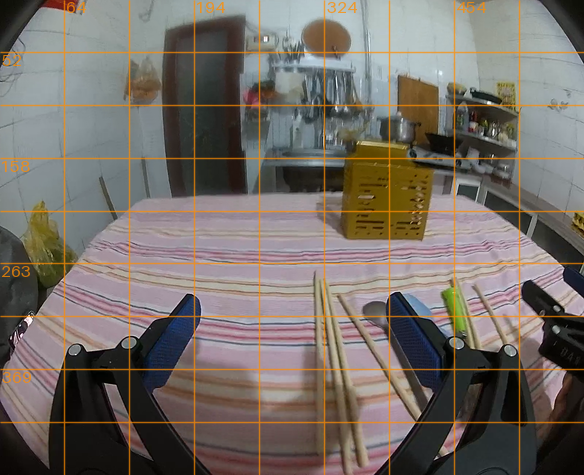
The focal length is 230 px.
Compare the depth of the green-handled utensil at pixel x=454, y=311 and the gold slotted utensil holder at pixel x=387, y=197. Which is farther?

gold slotted utensil holder

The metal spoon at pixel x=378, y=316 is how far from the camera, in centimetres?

22.1

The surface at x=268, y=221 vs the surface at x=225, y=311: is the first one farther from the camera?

Yes.

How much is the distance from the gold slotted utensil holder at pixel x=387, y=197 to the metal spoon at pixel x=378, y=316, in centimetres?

20.2

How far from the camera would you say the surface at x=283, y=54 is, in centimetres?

122.0

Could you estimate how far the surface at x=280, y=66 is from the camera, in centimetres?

123.0

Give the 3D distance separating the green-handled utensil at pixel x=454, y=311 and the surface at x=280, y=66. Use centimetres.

162.0

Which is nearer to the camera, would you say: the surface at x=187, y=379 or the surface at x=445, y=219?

surface at x=187, y=379

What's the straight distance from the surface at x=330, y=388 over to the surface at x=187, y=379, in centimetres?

12.3

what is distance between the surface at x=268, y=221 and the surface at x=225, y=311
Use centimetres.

22.9

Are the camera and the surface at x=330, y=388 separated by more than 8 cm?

Yes.

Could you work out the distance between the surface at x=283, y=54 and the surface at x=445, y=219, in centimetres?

150.6

